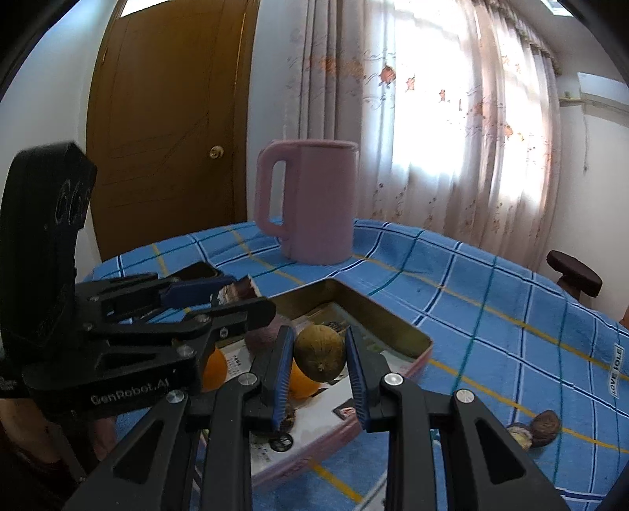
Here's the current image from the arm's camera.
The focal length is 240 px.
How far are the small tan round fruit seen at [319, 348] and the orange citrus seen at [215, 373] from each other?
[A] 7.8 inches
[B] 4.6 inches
[B] 4.6 inches

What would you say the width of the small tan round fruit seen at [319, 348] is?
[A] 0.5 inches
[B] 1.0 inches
[B] 1.0 inches

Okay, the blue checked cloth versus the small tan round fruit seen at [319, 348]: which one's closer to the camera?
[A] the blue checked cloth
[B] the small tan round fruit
[B] the small tan round fruit

